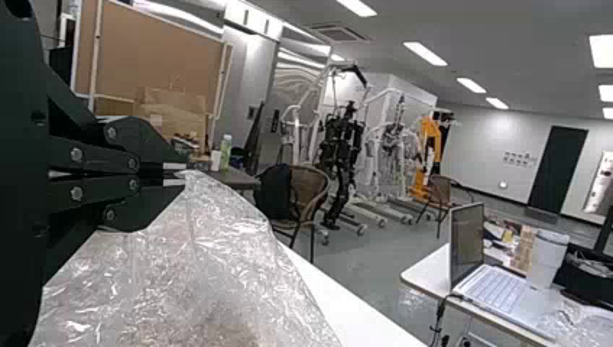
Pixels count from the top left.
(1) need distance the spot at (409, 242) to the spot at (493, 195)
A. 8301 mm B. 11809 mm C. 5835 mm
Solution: C. 5835 mm
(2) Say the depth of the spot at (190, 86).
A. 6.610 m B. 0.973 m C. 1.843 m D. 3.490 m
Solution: D. 3.490 m
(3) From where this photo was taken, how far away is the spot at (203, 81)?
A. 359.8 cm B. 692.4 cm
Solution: A. 359.8 cm
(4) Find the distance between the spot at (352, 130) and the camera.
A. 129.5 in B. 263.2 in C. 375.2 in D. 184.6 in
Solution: A. 129.5 in
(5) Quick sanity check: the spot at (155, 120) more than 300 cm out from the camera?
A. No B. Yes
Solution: A. No
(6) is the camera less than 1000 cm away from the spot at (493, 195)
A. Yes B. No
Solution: A. Yes
